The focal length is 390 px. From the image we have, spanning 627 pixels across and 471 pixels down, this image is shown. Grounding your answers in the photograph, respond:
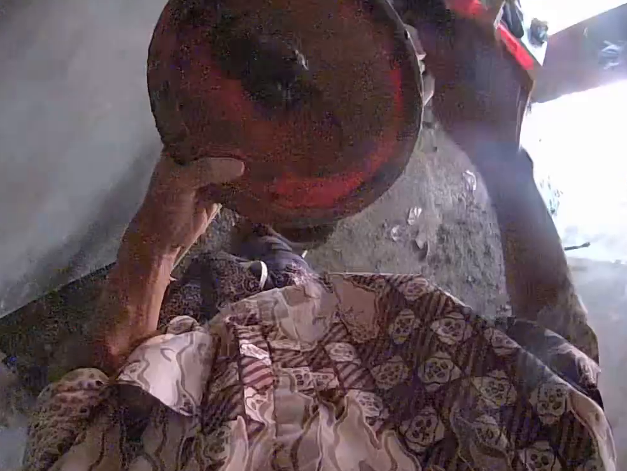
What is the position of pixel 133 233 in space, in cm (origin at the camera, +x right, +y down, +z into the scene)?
(-16.7, -0.4, 34.1)

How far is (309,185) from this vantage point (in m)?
0.407

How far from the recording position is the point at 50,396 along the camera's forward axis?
0.276 meters

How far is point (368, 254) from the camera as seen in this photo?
282.3 cm

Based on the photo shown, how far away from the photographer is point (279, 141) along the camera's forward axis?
1.265 ft

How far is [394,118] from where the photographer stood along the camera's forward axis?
0.439m

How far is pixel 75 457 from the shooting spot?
192 millimetres

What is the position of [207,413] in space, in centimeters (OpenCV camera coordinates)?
(-6.4, 11.3, 22.4)

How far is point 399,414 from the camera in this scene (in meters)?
0.248

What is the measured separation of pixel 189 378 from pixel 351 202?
0.255 meters

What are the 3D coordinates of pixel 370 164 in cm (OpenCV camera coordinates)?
(6.5, -7.9, 43.3)

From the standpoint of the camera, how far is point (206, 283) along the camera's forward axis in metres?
0.563

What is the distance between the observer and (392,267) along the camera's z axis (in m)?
2.786
